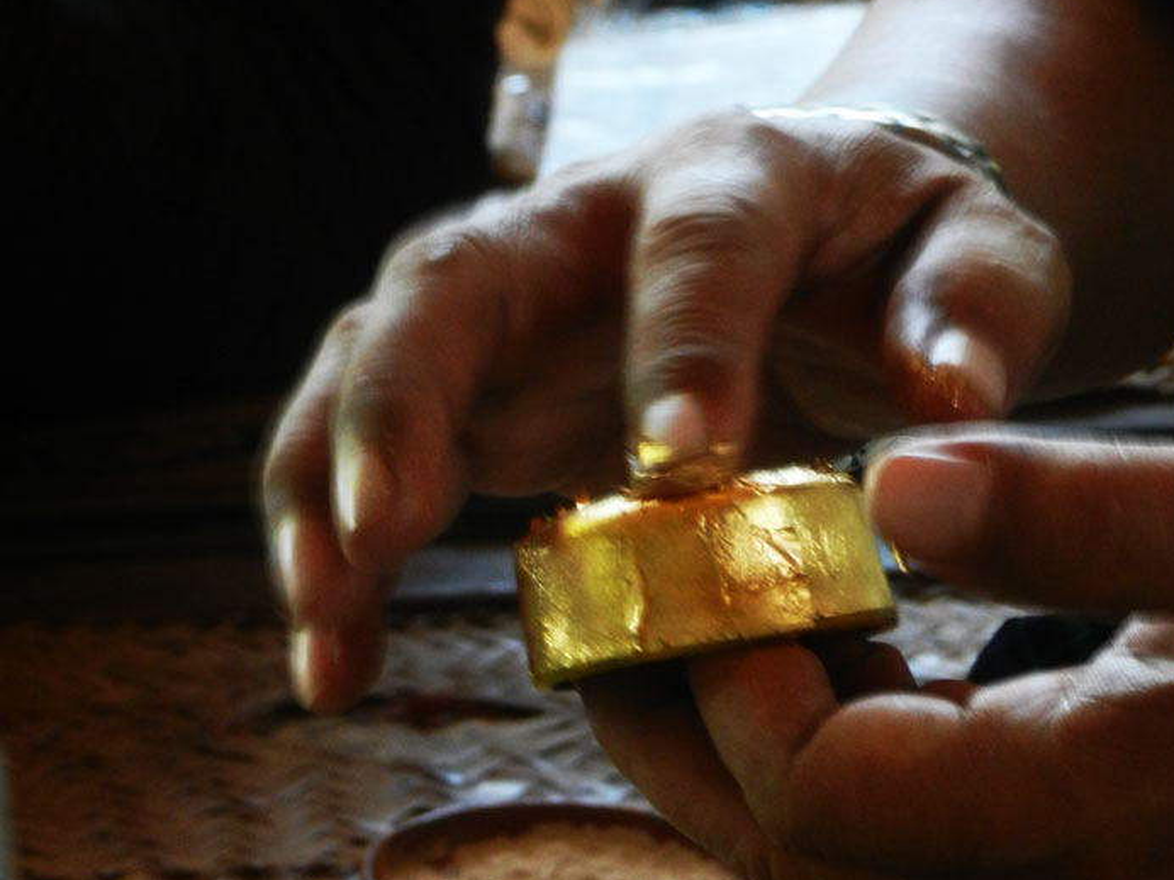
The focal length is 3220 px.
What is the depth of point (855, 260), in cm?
60.3
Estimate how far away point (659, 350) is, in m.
0.551
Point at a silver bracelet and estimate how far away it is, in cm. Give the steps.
Pixel: (901, 129)
Edge pixels: (752, 107), (1001, 170)
Size in pixels = sqrt((1001 - 752)**2 + (170 - 107)**2) = 257 px
True size ~ 5.0 cm
Depth = focal length * true size / size in pixels = 3220 * 5.0 / 257 = 62.6 cm
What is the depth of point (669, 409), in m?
0.546
